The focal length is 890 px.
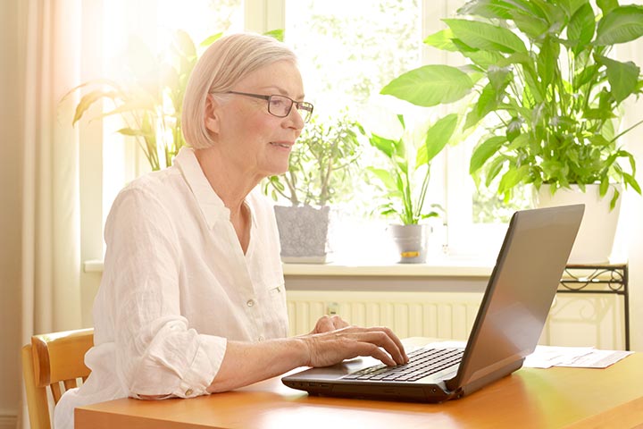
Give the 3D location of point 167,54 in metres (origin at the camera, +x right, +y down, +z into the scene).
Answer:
(-0.59, -0.62, 3.42)

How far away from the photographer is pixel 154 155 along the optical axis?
11.2 ft

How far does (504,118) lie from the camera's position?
11.1 ft

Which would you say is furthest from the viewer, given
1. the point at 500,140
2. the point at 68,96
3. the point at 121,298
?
the point at 68,96

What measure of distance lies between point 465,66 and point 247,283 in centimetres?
159

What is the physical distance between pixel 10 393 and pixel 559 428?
302 cm

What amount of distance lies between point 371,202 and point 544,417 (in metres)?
2.55

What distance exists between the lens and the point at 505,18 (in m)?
2.76

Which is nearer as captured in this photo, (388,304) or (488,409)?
(488,409)

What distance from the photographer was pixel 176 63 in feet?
11.2

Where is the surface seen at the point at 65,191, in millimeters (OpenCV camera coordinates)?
(-980, -87, 3395)

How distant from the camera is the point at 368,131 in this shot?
3.42m

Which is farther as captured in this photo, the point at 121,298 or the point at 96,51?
the point at 96,51

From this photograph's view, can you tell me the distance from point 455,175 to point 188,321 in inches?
85.0

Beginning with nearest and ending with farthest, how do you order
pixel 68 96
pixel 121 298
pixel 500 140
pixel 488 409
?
pixel 488 409
pixel 121 298
pixel 500 140
pixel 68 96

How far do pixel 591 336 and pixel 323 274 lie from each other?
995mm

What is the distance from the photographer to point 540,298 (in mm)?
1397

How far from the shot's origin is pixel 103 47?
11.5ft

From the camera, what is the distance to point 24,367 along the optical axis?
1.54m

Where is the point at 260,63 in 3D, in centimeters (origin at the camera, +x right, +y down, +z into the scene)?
(-11, -28, 166)

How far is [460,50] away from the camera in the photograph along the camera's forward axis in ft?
9.62

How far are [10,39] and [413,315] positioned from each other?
1.95 m

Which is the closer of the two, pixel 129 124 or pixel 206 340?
pixel 206 340
